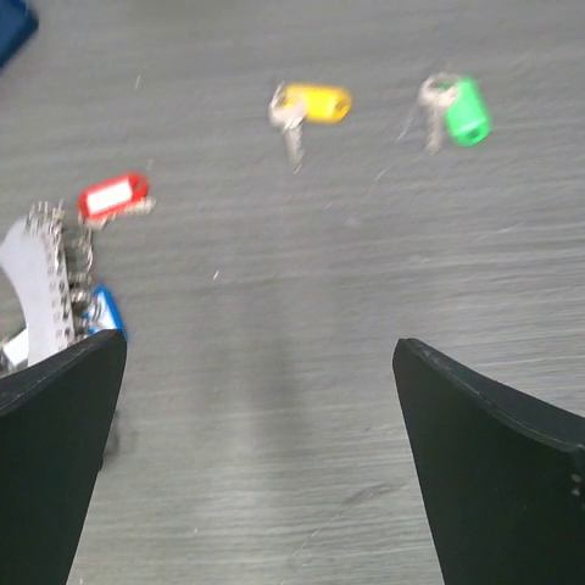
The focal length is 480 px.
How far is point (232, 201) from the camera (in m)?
0.316
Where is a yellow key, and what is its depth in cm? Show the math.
Pixel: (329, 102)
Edges: (284, 100), (350, 107)
Apparent size = sqrt((350 - 284)^2 + (107 - 100)^2) = 66 px
Physical size ≈ 4.4 cm
Distance = focal length * physical size / apparent size = 480 * 4.4 / 66 = 32.0 cm
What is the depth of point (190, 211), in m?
0.316
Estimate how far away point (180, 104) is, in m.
0.329
